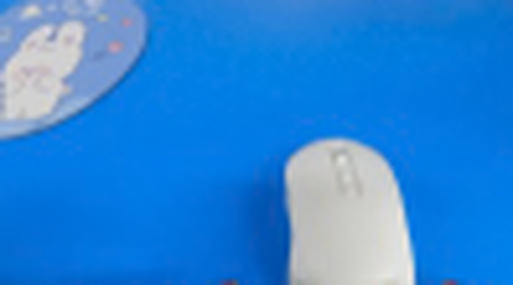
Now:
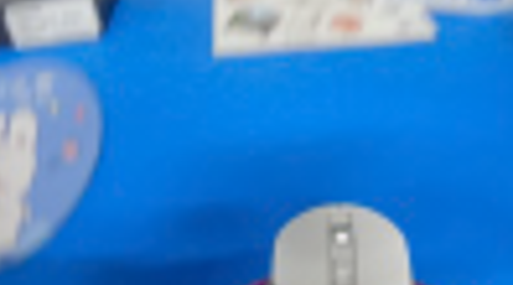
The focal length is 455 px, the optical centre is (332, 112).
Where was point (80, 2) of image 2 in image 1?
out of view
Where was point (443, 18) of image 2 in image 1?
out of view
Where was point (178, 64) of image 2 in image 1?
out of view
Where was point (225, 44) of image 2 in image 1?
out of view
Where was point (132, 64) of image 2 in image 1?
out of view
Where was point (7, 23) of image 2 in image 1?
out of view
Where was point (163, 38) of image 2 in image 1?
out of view
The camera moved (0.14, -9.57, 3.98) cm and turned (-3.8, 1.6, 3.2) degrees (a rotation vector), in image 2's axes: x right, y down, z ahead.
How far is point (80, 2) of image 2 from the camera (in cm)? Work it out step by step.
Match in image 1: out of view, so can't triangulate
Estimated depth ≈ 36.3 cm
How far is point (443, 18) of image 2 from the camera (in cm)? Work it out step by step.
Match in image 1: out of view, so can't triangulate
Estimated depth ≈ 45.0 cm
